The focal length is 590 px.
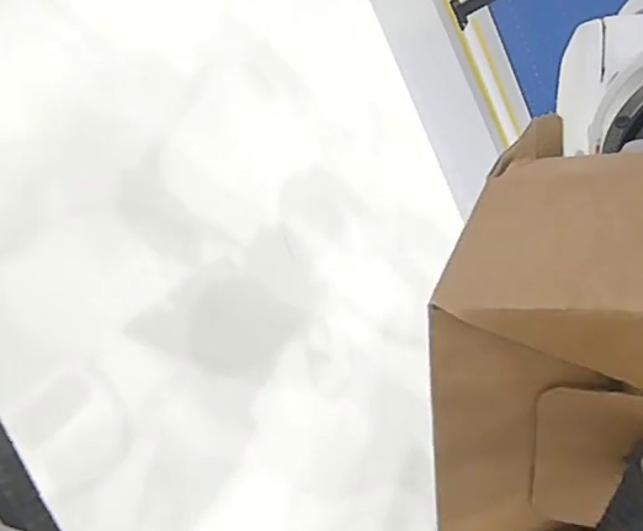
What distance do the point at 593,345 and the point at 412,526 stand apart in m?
0.442

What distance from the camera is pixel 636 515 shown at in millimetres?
92

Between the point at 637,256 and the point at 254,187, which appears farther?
the point at 254,187

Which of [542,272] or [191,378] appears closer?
[542,272]

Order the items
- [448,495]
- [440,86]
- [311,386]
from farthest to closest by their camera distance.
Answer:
[440,86]
[311,386]
[448,495]

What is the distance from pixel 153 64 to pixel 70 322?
17.5 cm

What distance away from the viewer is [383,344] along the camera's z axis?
532mm

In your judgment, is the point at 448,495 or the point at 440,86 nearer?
the point at 448,495

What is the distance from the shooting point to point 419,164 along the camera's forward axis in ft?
2.337

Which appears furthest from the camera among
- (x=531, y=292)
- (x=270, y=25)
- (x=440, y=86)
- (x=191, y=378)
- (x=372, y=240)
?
(x=440, y=86)

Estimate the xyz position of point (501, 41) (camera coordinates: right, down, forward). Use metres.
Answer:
(0.856, -1.044, 3.037)

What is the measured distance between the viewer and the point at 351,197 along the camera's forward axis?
548mm

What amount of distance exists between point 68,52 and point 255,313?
0.573 ft

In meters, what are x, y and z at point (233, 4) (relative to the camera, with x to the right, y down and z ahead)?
(-0.062, -0.183, 0.471)

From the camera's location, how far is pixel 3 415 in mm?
241

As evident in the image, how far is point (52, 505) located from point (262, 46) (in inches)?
14.60

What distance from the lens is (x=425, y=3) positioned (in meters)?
2.882

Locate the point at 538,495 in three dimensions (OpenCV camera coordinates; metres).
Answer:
(0.048, 0.050, 0.121)

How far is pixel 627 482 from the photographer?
100 mm

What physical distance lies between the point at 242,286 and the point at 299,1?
0.938 ft

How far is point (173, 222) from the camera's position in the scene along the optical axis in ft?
1.175

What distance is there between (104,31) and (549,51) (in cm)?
300.3

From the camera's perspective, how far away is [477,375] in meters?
0.112
